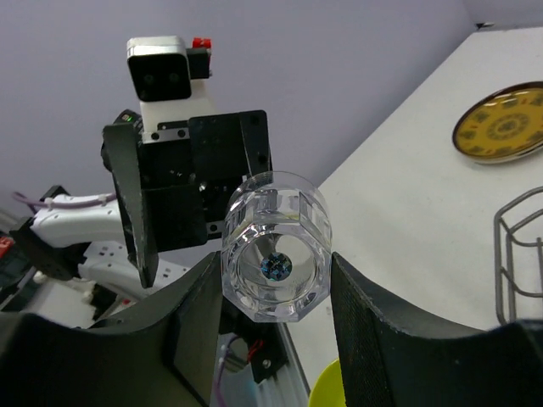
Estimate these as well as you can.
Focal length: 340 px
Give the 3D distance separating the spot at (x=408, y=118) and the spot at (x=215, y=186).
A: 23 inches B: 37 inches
A
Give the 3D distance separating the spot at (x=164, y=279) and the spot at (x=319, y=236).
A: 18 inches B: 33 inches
A
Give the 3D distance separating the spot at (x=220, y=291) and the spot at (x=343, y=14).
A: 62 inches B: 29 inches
B
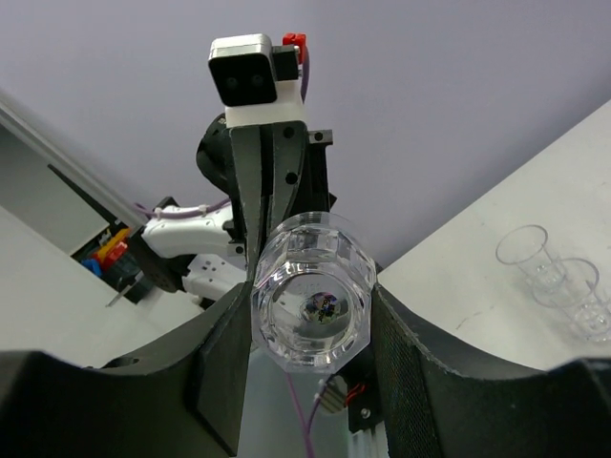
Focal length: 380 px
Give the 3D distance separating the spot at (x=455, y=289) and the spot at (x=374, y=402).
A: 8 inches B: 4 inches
A
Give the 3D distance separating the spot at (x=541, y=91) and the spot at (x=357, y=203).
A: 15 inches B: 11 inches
A
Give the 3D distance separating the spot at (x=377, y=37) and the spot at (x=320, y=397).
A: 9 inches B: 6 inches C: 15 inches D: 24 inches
D
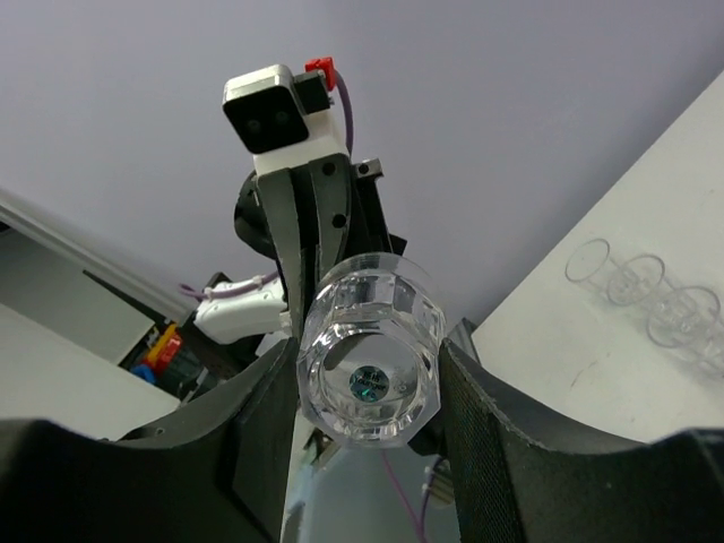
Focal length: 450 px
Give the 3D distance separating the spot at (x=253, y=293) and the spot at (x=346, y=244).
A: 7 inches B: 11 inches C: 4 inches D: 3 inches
B
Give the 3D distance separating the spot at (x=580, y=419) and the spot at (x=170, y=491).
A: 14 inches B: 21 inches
B
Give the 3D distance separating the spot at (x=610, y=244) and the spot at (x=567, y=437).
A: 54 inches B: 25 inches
B
